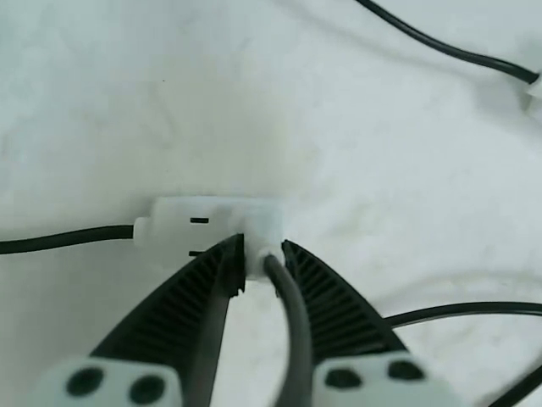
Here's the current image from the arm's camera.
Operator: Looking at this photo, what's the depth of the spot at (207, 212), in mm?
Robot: Around 146mm
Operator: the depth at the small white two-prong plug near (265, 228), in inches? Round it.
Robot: Around 6in
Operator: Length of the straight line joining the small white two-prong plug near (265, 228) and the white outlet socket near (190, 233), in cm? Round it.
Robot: Around 3cm
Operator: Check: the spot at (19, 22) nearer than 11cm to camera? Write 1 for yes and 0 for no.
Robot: 0
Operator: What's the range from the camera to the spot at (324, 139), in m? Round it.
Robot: Around 0.16m
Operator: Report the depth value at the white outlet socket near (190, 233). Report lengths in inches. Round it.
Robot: Around 6in
